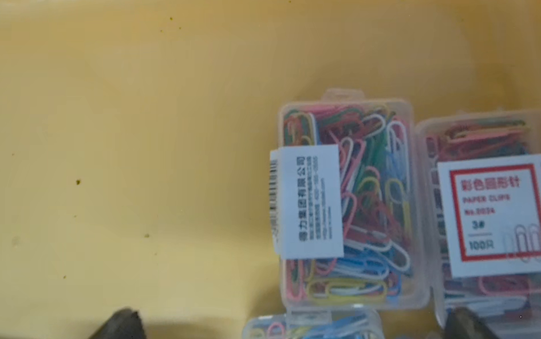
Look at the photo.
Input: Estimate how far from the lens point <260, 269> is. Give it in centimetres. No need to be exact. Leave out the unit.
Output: 16
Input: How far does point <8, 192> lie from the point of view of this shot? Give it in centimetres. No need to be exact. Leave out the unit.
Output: 18
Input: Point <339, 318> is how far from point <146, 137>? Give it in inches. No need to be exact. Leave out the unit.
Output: 4
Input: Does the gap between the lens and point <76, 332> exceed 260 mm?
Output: no
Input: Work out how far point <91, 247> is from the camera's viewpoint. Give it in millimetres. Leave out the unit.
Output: 172
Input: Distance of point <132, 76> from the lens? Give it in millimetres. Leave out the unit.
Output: 170
